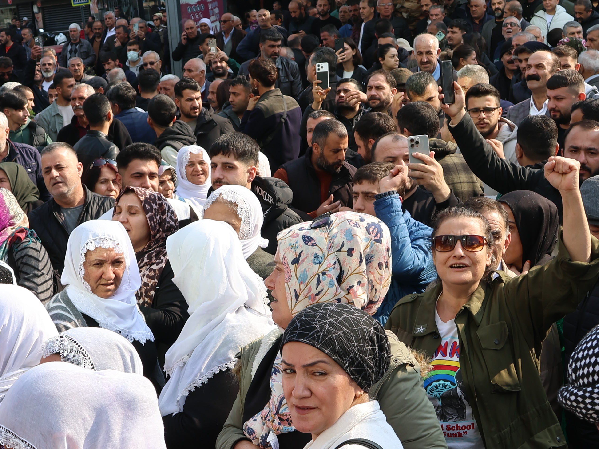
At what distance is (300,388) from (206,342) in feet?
3.40

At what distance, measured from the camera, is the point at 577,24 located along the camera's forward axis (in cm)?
1268

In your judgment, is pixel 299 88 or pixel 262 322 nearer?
pixel 262 322

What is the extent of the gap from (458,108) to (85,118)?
126 inches

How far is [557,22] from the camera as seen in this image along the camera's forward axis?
14.0 metres

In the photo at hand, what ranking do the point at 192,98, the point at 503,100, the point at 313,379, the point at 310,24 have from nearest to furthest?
the point at 313,379, the point at 192,98, the point at 503,100, the point at 310,24

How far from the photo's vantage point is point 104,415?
258 cm

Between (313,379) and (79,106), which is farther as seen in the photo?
(79,106)

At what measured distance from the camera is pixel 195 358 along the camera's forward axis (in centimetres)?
402

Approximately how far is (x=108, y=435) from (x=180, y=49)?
517 inches

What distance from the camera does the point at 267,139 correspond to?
29.7ft

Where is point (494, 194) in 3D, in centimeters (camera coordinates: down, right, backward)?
(-17, 112, -679)

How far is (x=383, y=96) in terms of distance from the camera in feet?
28.2

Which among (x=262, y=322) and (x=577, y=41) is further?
(x=577, y=41)

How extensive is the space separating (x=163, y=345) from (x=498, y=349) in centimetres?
167

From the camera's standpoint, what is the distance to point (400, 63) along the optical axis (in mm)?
11034

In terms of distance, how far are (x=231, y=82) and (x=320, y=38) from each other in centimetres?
532

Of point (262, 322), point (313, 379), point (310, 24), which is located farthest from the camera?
point (310, 24)

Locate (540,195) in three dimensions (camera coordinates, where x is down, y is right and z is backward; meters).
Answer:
(-0.13, 1.11, -5.47)

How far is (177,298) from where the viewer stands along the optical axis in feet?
16.8

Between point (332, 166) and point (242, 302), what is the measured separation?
315 centimetres

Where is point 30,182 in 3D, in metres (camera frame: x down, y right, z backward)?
(-0.30, -1.87, -7.85)

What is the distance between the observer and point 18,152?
334 inches
